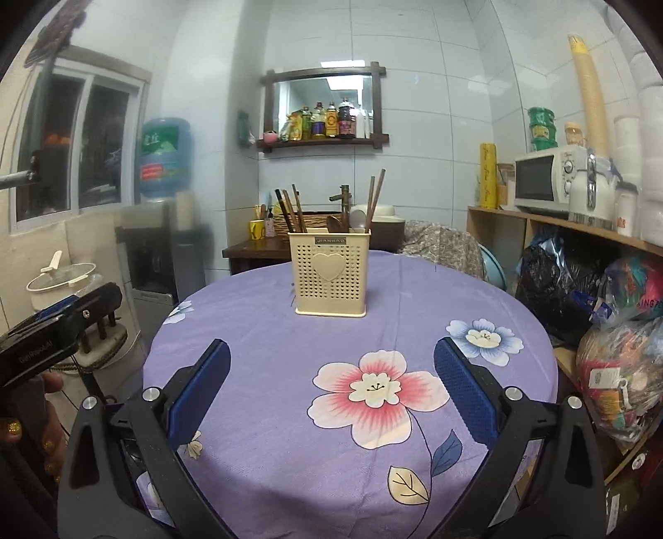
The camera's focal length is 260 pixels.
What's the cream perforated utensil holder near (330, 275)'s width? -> ~129 millimetres
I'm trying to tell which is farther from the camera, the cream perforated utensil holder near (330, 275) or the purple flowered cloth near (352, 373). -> The cream perforated utensil holder
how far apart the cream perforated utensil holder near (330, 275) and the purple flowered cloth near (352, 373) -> ~188 millimetres
